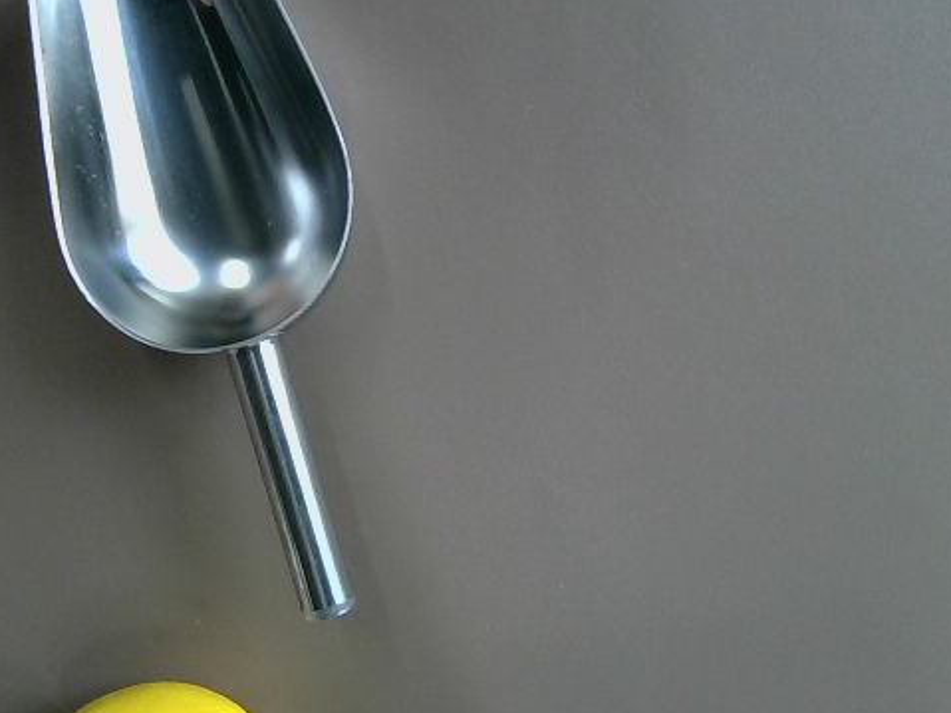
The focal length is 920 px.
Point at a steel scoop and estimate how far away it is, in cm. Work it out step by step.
Pixel: (199, 179)
Endpoints: (86, 296), (335, 269)
Size in pixels = sqrt((335 - 86)**2 + (296 - 269)**2) = 250 px
Physical size ~ 8.2 cm
Distance = focal length * physical size / size in pixels = 920 * 8.2 / 250 = 30.2 cm
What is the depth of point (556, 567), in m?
0.361
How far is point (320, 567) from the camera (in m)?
0.307
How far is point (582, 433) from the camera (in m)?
0.346
